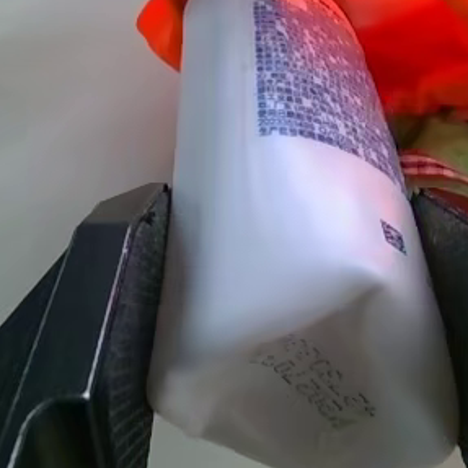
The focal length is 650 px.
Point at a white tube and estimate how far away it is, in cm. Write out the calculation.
Location: (284, 158)
Edge pixels: (171, 212), (420, 236)
Span in the image = √((420 - 171)² + (236 - 212)²) = 250 px
Real span ≈ 3.3 cm
Depth = focal length × real span / span in the image = 650 × 3.3 / 250 = 8.6 cm
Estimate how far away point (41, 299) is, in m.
0.07
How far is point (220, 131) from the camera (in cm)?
9.2
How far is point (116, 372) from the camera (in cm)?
6.4
